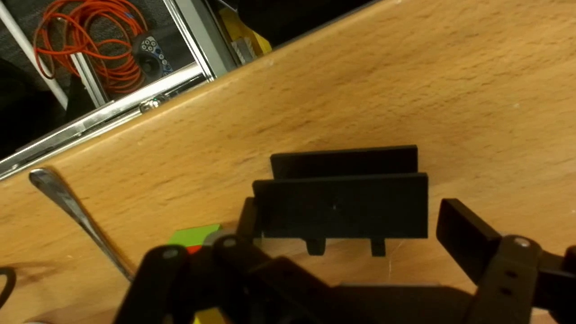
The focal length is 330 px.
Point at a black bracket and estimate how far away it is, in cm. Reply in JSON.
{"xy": [348, 194], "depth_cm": 15.3}
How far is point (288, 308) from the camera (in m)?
0.082
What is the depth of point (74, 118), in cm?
116.0
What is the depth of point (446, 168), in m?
0.176
